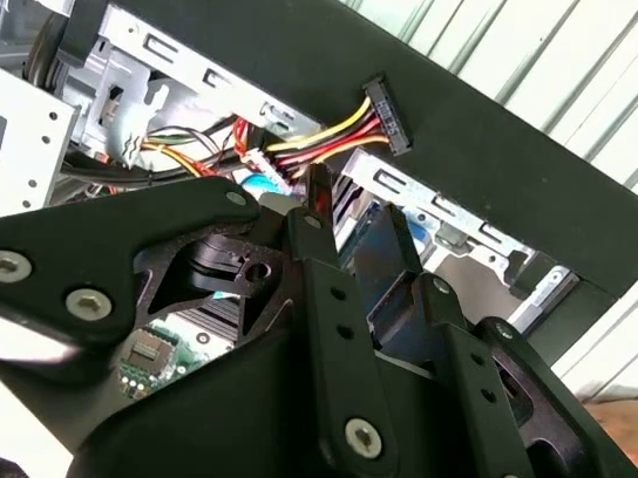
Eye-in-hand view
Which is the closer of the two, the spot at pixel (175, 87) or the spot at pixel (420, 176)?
the spot at pixel (420, 176)

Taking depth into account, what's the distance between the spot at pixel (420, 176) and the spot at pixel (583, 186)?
0.06 metres

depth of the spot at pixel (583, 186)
0.16 metres

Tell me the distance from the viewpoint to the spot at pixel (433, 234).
0.19 metres

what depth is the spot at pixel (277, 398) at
0.07 metres

